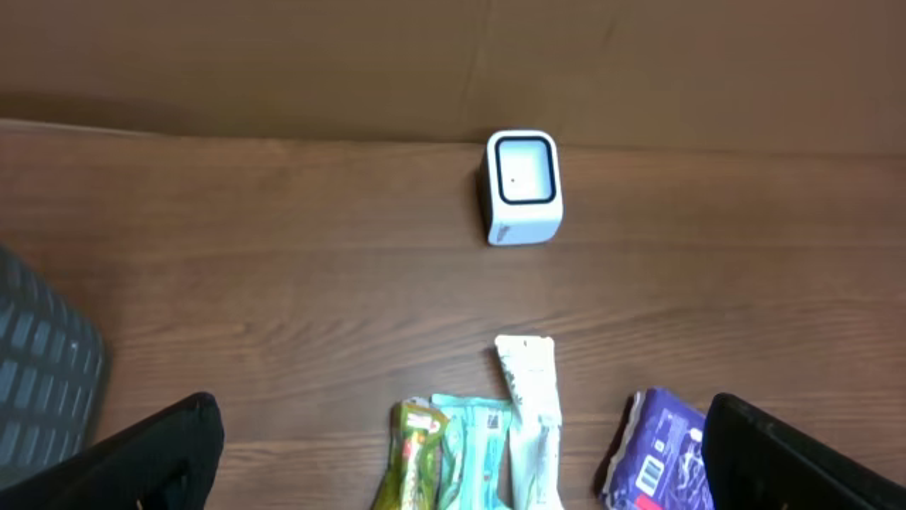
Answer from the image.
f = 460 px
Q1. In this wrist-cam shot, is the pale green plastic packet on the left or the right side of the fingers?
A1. right

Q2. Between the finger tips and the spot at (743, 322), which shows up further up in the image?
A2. the spot at (743, 322)

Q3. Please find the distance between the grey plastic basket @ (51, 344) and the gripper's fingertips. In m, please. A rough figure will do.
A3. 0.40m

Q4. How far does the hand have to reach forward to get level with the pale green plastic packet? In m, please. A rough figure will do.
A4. 0.28m

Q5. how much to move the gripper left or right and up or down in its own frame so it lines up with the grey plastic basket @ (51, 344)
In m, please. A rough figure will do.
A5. left by 0.31m / down by 0.14m

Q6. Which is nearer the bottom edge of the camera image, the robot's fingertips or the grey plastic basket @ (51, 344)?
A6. the robot's fingertips

